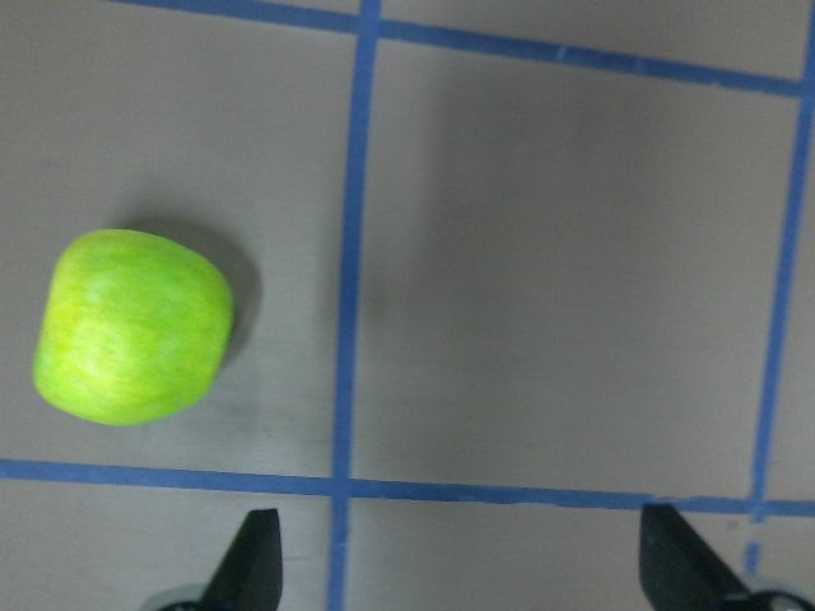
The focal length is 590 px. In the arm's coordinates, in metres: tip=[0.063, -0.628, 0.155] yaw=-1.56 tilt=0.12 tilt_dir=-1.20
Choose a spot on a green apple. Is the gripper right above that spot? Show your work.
Green apple: at (136, 321)
Spot straight below the gripper: (404, 394)
Offset right in the picture ≈ -0.109 m
Offset up in the picture ≈ 0.050 m
Picture right, in the arm's axes = (cos(yaw), sin(yaw)) = (cos(-1.56), sin(-1.56)) = (0.011, -1.000)
Picture up, in the arm's axes = (-sin(yaw), cos(yaw)) = (1.000, 0.011)
Move = offset right * picture right + offset up * picture up = -0.109 * (0.011, -1.000) + 0.050 * (1.000, 0.011) = (0.049, 0.110) m
New position = tip + move = (0.063, -0.628) + (0.049, 0.110) = (0.112, -0.518) m
Distance to move = sqrt(0.049^2 + 0.110^2) = 0.120 m
Lined up (within 0.02 m)? 0.120 >= 0.02, so no
